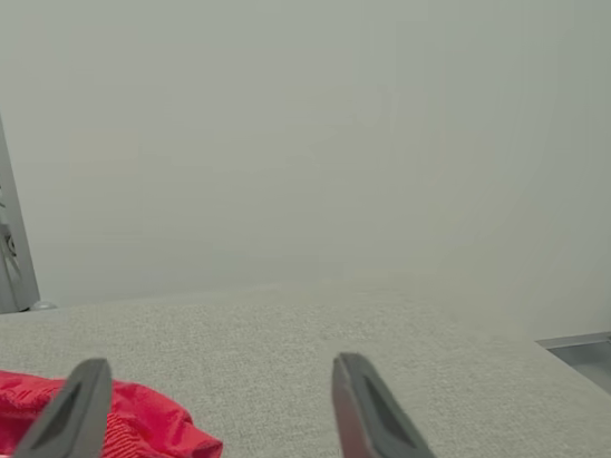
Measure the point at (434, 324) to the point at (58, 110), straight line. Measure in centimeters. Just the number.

48.2

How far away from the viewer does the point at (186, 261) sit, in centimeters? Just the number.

71.8

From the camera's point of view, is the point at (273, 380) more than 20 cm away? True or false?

True.

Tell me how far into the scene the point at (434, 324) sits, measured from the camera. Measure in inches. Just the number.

15.4

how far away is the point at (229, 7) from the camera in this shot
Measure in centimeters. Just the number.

63.7

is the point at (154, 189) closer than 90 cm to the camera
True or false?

True.

